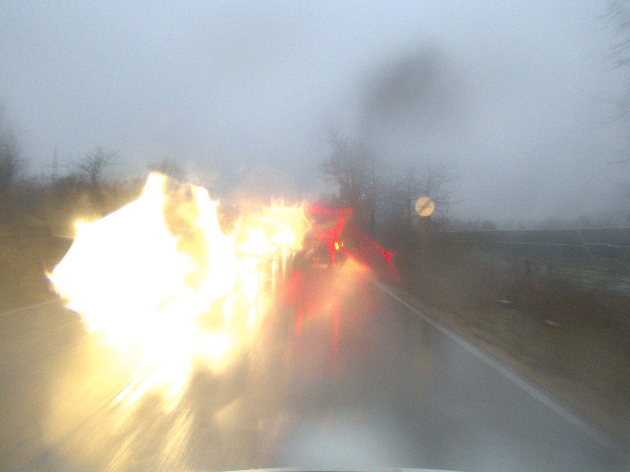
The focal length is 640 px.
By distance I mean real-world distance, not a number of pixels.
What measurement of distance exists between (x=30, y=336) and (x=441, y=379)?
12.7 meters

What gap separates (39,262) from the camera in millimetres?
22656

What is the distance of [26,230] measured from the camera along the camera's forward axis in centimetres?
2231

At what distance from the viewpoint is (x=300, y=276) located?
19.2m

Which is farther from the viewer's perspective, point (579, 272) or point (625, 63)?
point (579, 272)

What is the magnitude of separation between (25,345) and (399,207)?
41.0 feet

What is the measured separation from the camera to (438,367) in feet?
62.5

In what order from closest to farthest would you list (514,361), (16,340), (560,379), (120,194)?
(560,379) < (514,361) < (16,340) < (120,194)

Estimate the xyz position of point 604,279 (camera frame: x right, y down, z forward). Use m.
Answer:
(6.80, 0.98, 14.91)

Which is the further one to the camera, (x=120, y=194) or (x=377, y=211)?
(x=120, y=194)

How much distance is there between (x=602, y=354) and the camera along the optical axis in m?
9.13

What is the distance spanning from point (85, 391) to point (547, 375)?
16.4ft

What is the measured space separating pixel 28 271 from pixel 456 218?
1401cm

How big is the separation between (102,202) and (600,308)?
2488 cm

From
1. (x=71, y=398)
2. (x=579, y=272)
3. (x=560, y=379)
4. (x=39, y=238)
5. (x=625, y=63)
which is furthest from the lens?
(x=39, y=238)

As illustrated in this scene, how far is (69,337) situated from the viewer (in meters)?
8.99

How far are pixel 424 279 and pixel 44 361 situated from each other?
43.7 feet

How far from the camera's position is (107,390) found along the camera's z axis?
20.4 feet

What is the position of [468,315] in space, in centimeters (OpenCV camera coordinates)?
(295, 146, 1216)

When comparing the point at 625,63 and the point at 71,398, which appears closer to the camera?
the point at 71,398

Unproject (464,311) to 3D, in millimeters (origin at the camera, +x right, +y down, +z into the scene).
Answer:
(2931, 1418, 12459)

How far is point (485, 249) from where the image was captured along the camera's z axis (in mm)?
23012

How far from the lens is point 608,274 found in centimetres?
1492
